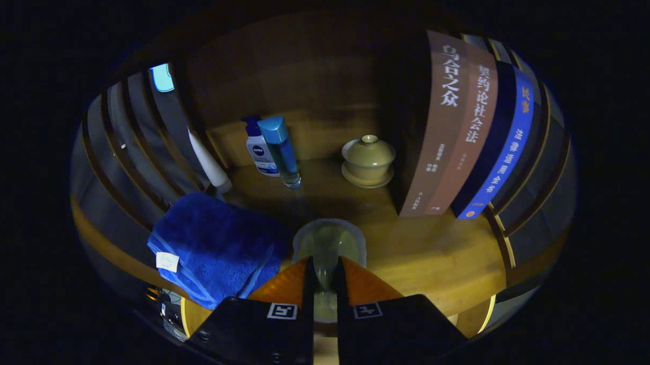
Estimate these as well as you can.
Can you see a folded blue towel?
Yes
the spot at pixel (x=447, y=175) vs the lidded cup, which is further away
The lidded cup
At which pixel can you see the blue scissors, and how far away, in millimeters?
I'd need a view that shows the blue scissors, and this one doesn't.
